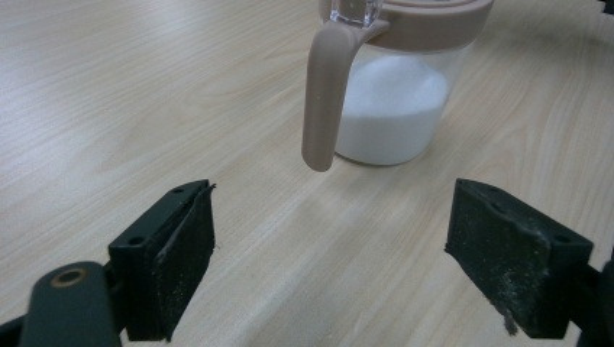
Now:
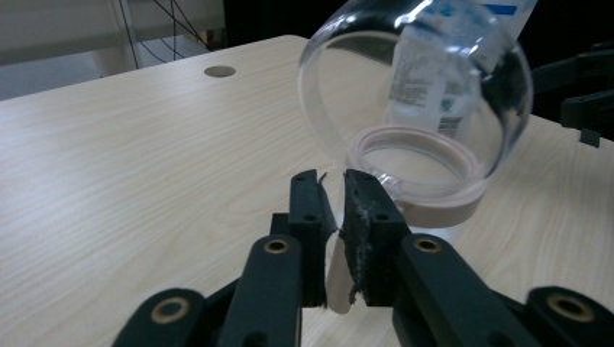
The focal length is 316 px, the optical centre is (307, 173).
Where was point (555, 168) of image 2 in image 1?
[572, 40]
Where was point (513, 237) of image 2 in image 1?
[520, 106]
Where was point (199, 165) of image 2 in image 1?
[166, 53]
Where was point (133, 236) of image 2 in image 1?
[95, 121]
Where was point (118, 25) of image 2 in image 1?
out of view
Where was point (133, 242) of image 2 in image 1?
[95, 127]
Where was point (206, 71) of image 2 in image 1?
out of view
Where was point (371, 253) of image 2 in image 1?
on the gripper
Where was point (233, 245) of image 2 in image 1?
[207, 124]
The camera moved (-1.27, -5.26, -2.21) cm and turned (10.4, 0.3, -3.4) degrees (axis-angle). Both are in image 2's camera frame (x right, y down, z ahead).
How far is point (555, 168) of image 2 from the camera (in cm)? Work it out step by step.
Match in image 1: (572, 40)
Lens distortion: small
Corrected for the turn = (572, 40) rotated by (-10.4, -0.3, 3.4) degrees = (561, 118)
Parallax in y = 118 − 168 = -50 px
Pixels from centre = 118 − 173 = -55 px
Depth = (focal length × move down − pixels from centre × move ahead) ÷ parallax = (316 × (-5.26) − (-55) × (-2.21)) ÷ (-50) = (-1662.16 − 121.55) ÷ (-50) = -1783.71 ÷ (-50) = 35.7 cm
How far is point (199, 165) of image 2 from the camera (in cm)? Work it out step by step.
Match in image 1: (166, 53)
Lens distortion: small
Corrected for the turn = (166, 53) rotated by (-10.4, -0.3, 3.4) degrees = (177, 107)
Parallax in y = 107 − 165 = -58 px
Pixels from centre = 107 − 173 = -66 px
Depth = (focal length × move down − pixels from centre × move ahead) ÷ parallax = (316 × (-5.26) − (-66) × (-2.21)) ÷ (-58) = (-1662.16 − 145.86) ÷ (-58) = -1808.02 ÷ (-58) = 31.2 cm
